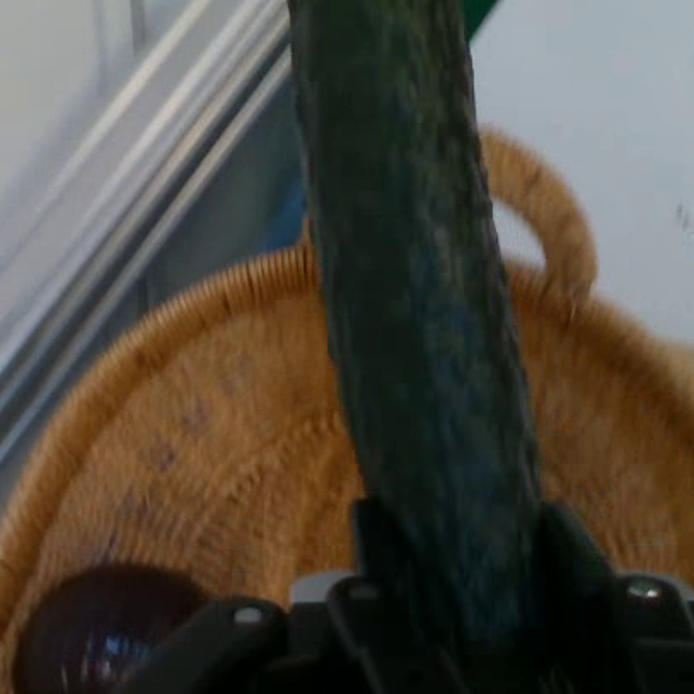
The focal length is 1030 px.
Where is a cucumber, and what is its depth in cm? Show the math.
Position in the image: (418, 314)
Edges: (327, 325), (507, 295)
Span in the image = √((507 - 327)² + (325 - 295)²) = 182 px
Actual span ≈ 3.0 cm
Distance from the camera = focal length · actual span / span in the image = 1030 · 3.0 / 182 = 17.0 cm
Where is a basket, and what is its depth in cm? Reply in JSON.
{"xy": [186, 418], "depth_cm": 43.0}
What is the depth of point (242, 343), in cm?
42.6
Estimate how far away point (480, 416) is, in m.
0.16
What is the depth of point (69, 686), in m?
0.35
